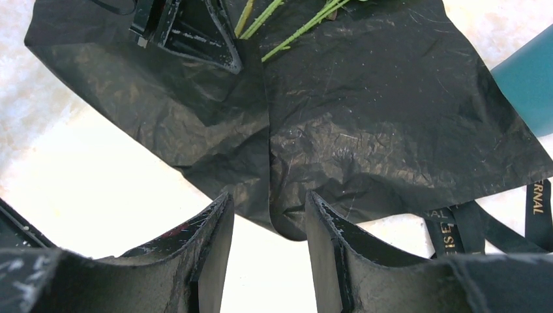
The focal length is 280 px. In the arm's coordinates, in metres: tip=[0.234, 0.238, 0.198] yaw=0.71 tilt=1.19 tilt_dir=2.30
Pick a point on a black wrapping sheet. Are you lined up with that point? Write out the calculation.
Black wrapping sheet: pixel (402, 136)
Spot straight below the gripper: (279, 226)
Error right in the picture ≈ 0.145 m
Error up in the picture ≈ 0.102 m
Picture right, in the arm's axes = (cos(yaw), sin(yaw)) = (cos(0.71), sin(0.71)) = (0.758, 0.652)
Picture up, in the arm's axes = (-sin(yaw), cos(yaw)) = (-0.652, 0.758)
Move = error right × picture right + error up × picture up = 0.145 × (0.758, 0.652) + 0.102 × (-0.652, 0.758) = (0.043, 0.172) m
Target = tip + move = (0.234, 0.238) + (0.043, 0.172) = (0.277, 0.410) m
Distance to move = √(0.043² + 0.172²) = 0.177 m
Lined up (within 0.02 m)? 0.177 ≥ 0.02, so no
